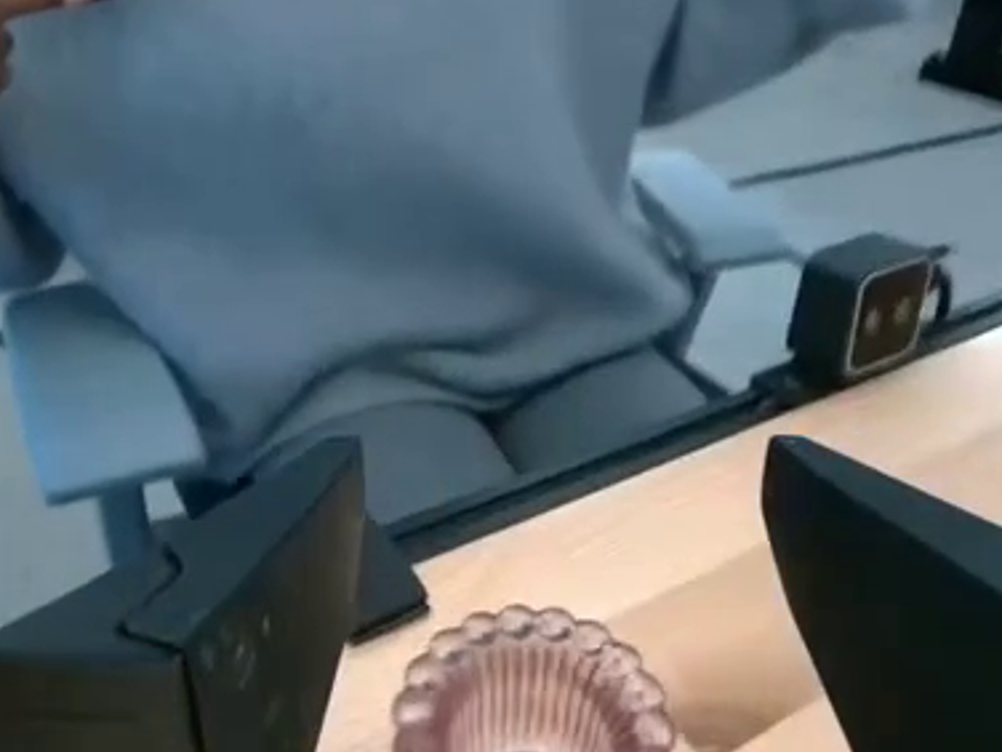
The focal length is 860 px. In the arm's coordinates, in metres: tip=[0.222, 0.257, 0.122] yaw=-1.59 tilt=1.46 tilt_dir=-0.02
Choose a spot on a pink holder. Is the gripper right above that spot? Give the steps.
Pink holder: pixel (526, 705)
Spot straight below the gripper: (543, 654)
Offset right in the image ≈ -0.002 m
Offset up in the image ≈ -0.005 m
Image right, in the arm's axes = (cos(yaw), sin(yaw)) = (cos(-1.59), sin(-1.59)) = (-0.019, -1.000)
Image up, in the arm's axes = (-sin(yaw), cos(yaw)) = (1.000, -0.019)
Move = offset right × image right + offset up × image up = -0.002 × (-0.019, -1.000) + (-0.005) × (1.000, -0.019) = (-0.005, 0.002) m
Goal = tip + move = (0.222, 0.257) + (-0.005, 0.002) = (0.217, 0.259) m
Length of the move = √((-0.005)² + 0.002²) = 0.005 m
Lined up (within 0.02 m)? 0.005 < 0.02, so yes
